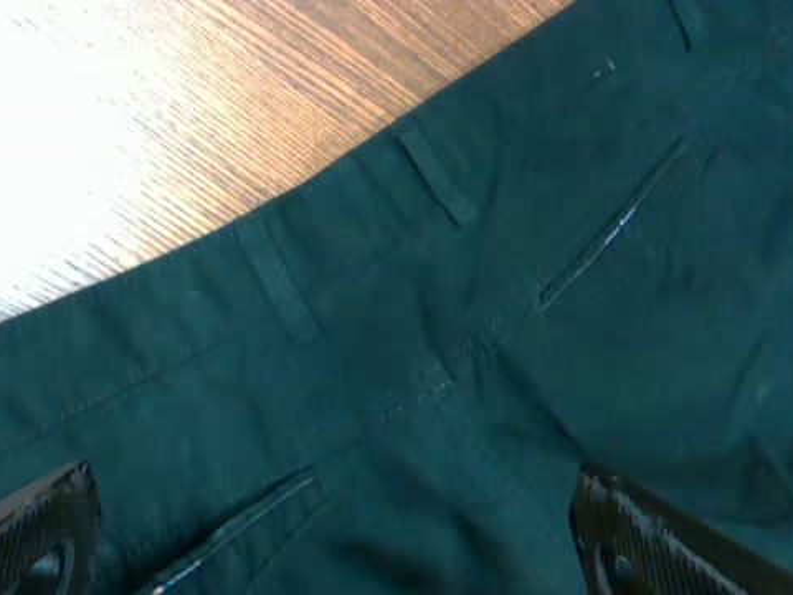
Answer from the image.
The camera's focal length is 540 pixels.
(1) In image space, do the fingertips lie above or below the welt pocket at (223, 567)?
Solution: Above
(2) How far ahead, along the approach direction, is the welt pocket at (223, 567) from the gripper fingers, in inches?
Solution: 2.5 in
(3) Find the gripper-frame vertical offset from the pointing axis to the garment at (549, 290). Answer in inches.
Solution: Down 1.3 in
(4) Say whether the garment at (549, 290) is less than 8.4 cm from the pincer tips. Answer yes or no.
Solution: No
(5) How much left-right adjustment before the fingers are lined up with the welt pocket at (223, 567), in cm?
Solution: Left 4.3 cm
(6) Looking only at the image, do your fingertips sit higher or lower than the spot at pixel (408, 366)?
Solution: Lower
